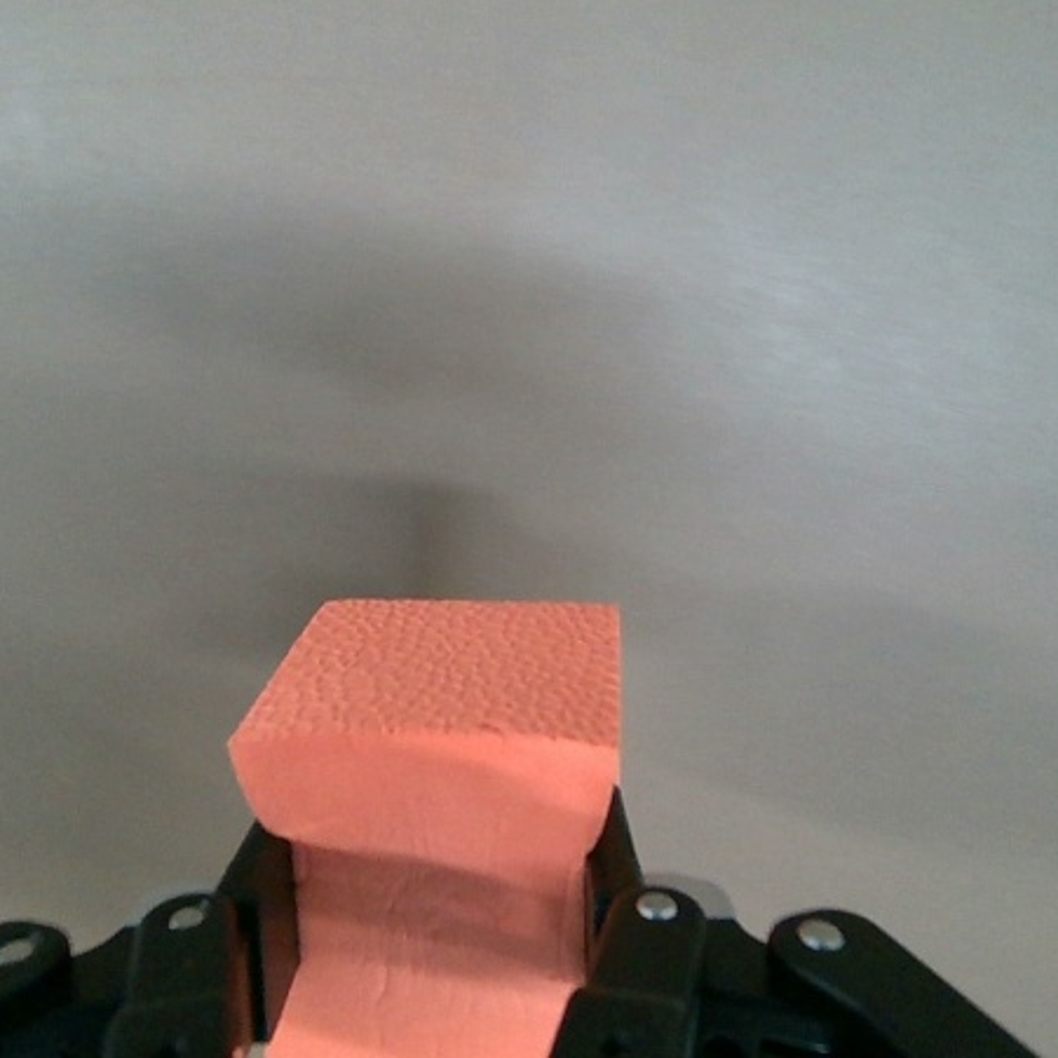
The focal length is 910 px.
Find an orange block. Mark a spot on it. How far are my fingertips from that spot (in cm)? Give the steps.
Where the fingertips would meet: pixel (445, 829), depth ≈ 16.4 cm
Orange block: pixel (430, 747), depth ≈ 12.8 cm
Ahead = object depth − fingertip depth = 12.8 − 16.4 = -3.6 cm
Right of the fingertips ≈ 0.0 cm
Down from the fingertips ≈ -2.5 cm
Distance = √(ahead² + right² + down²) = √((-3.6)² + 0.0² + (-2.5)²) = 4.4 cm
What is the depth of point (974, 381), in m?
0.265
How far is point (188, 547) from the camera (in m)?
0.308
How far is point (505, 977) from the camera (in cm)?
13.6
